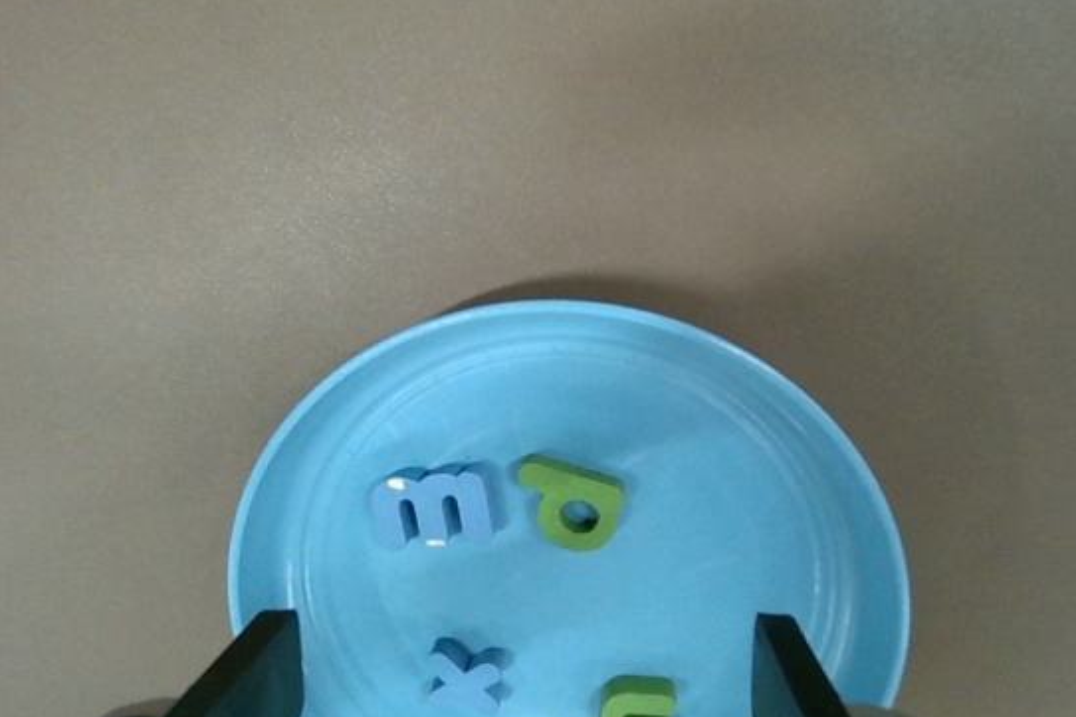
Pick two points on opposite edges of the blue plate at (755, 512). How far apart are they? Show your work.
True span ≈ 19.3 cm
Edges: (230, 567), (904, 567)
Span in the image = 904 - 230 = 674 px
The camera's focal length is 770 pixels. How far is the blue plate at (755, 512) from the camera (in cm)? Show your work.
Distance = focal length · true span / span in the image = 770 · 19.3 / 674 = 22.0 cm
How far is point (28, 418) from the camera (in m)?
0.246
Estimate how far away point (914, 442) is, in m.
0.231
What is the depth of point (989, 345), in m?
0.222
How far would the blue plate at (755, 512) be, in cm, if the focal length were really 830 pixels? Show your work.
Distance = focal length · true span / span in the image = 830 · 19.3 / 674 = 23.8 cm
